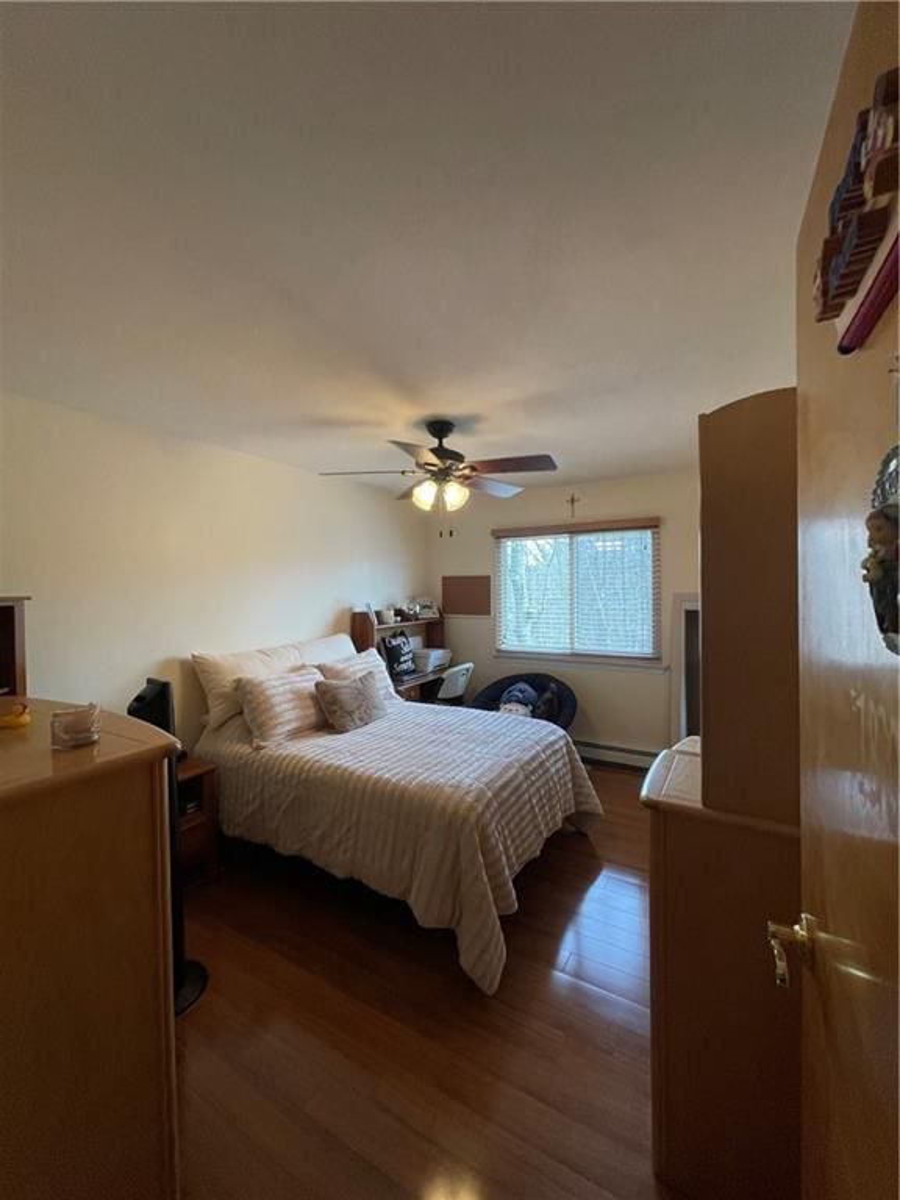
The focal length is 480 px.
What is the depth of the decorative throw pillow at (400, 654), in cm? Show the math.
Endpoints: (398, 632), (398, 677)
Actual size ≈ 38.0 cm
Apparent size = 677 - 632 = 45 px
Distance = focal length * actual size / apparent size = 480 * 38.0 / 45 = 405.3 cm
